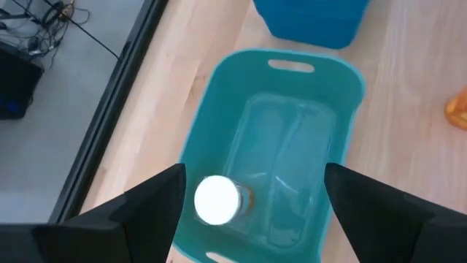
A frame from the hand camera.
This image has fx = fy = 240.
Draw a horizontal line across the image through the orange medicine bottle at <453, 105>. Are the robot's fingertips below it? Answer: Yes
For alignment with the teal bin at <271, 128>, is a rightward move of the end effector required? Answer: Yes
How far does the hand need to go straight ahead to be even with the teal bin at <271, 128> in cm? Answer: Roughly 17.6 centimetres
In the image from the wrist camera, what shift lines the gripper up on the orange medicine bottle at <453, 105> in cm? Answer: Right: 20.3 centimetres, up: 0.3 centimetres
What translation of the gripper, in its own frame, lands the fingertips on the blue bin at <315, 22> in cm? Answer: Right: 7.6 centimetres, up: 8.2 centimetres, forward: 18.3 centimetres
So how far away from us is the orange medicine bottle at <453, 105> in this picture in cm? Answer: Roughly 22.9 centimetres
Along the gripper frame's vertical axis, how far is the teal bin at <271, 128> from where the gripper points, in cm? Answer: Down: 3.8 centimetres
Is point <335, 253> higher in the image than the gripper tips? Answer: No
